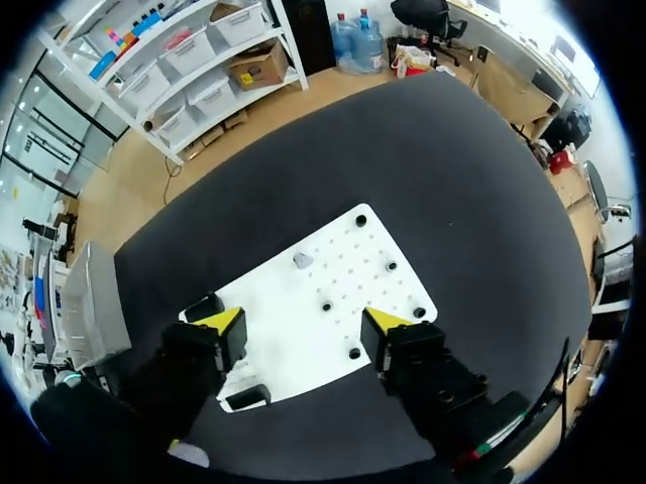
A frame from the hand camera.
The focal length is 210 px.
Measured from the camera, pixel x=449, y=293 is eight inches away.
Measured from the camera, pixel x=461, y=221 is eight inches away.
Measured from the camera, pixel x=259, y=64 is thirty-nine inches away.
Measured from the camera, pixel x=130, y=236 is fifty-four inches away.
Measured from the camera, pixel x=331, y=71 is fifty-four inches away.
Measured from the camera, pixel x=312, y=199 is ten inches away.
